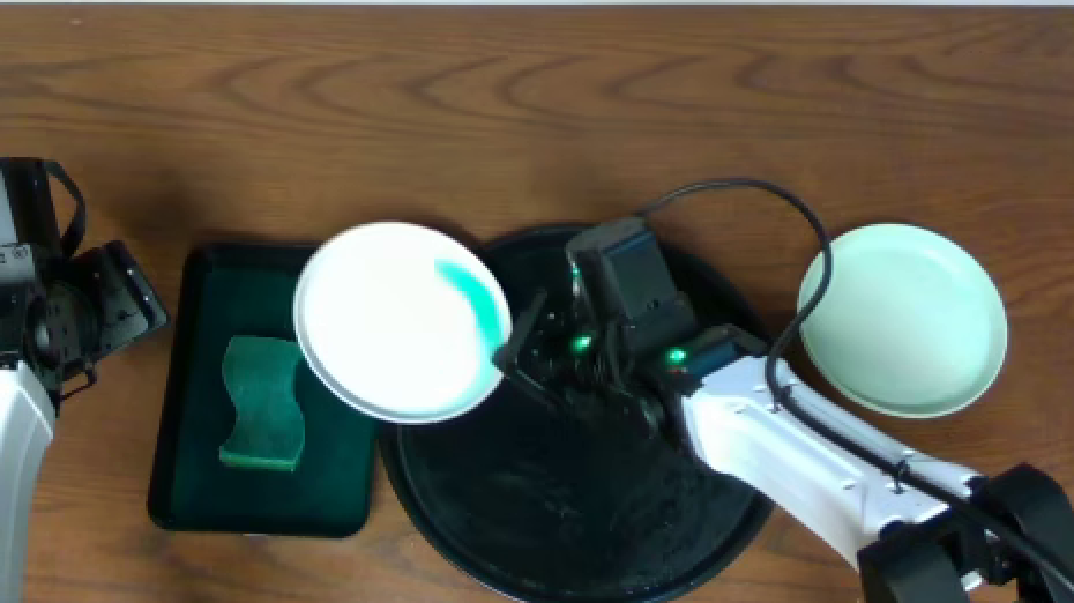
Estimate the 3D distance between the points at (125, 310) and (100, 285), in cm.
2.4
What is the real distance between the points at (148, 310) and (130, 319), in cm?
2.3
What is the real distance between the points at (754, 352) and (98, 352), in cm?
42.7
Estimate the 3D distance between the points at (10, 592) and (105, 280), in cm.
28.6
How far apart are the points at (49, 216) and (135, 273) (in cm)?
11.7
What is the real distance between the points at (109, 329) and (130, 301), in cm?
2.3
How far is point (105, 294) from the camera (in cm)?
70.9
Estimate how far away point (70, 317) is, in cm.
58.6
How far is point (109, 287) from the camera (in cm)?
70.9
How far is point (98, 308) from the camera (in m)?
0.703
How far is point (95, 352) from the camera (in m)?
0.713
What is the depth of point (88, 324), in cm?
66.6
